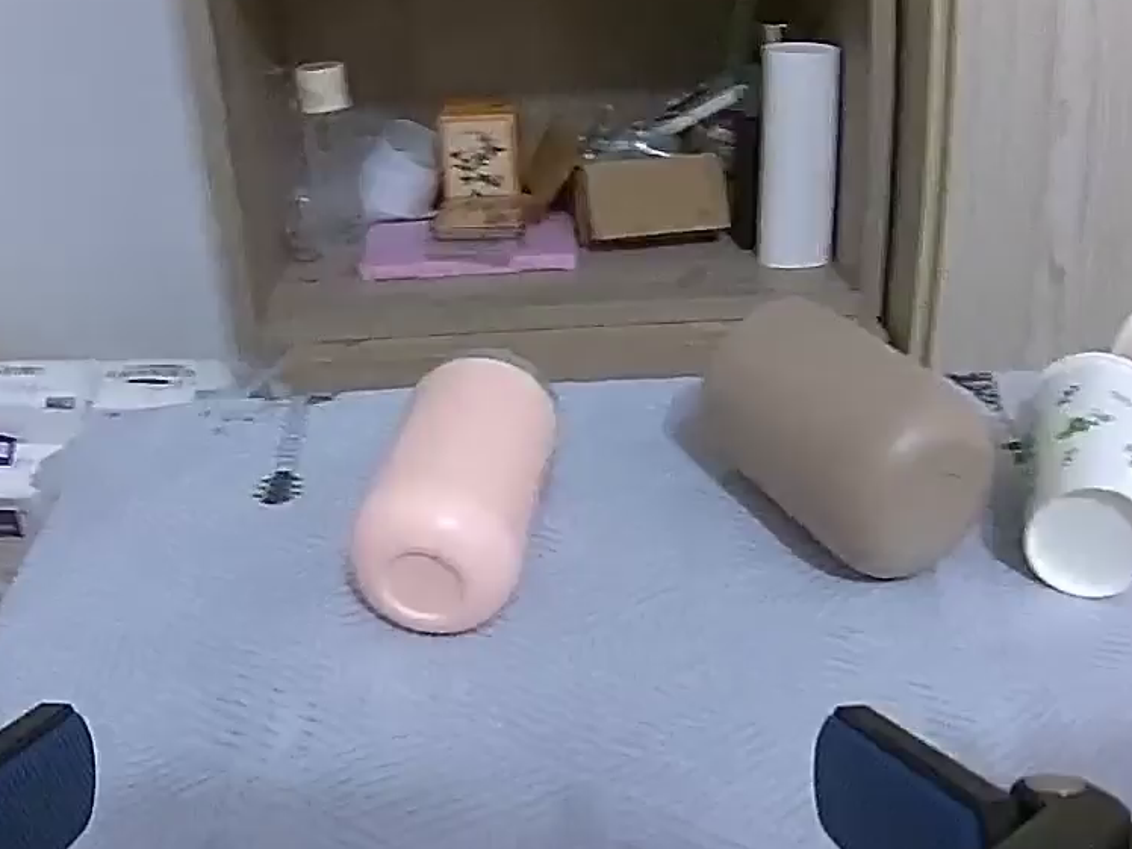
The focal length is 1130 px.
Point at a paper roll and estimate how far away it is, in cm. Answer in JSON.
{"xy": [802, 73], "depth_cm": 77.0}
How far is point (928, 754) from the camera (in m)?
0.12
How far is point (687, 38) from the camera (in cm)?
95.7
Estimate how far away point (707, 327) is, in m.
0.79
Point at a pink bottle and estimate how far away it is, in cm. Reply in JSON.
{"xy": [441, 531], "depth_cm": 36.0}
